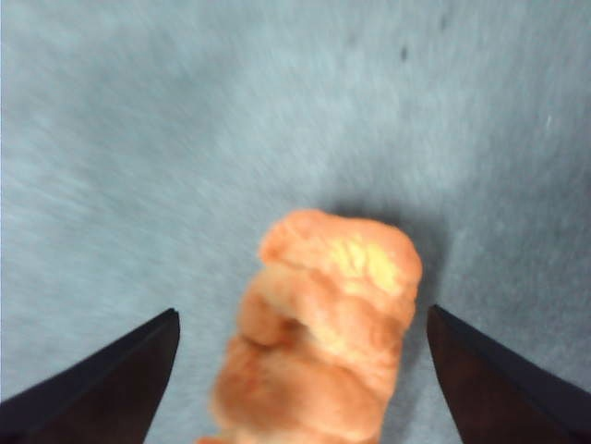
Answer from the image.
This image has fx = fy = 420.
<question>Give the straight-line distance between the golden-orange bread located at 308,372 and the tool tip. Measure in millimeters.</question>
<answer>14 millimeters.</answer>
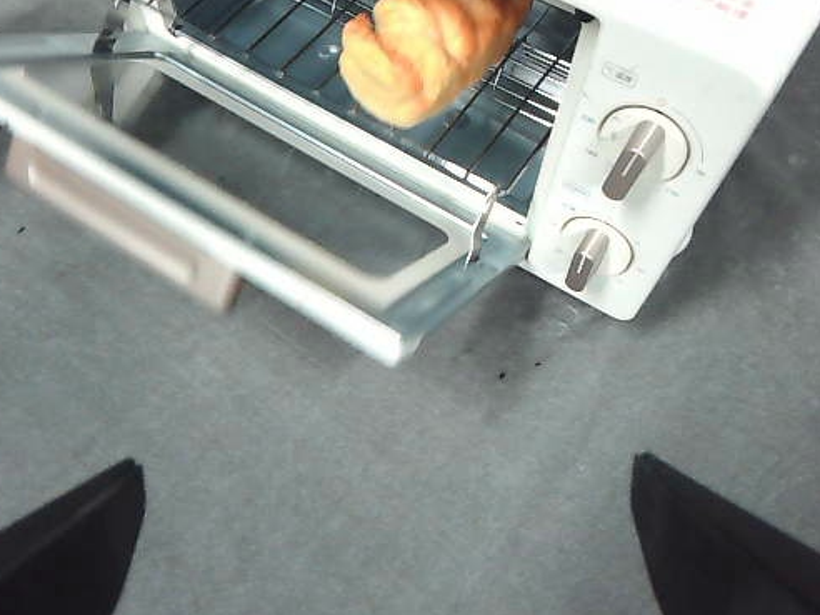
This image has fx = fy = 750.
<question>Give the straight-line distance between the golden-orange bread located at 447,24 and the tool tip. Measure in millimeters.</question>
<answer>285 millimeters.</answer>
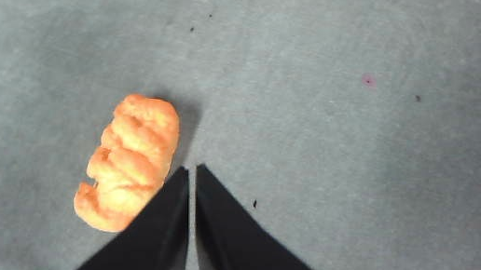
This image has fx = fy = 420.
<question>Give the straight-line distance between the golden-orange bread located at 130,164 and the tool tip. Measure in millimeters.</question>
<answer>197 millimeters.</answer>
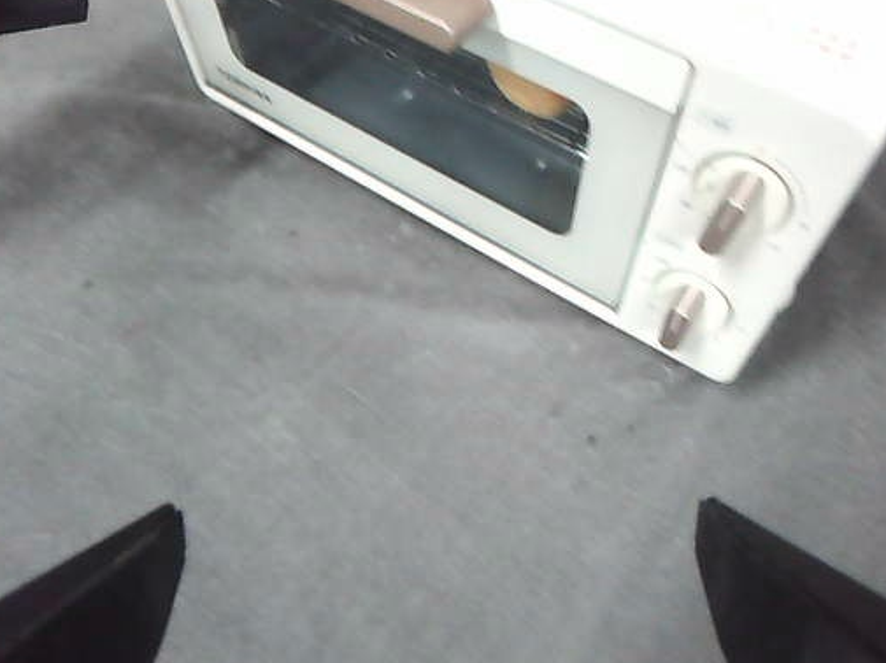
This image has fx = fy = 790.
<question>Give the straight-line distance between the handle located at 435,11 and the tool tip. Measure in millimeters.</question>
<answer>223 millimeters.</answer>
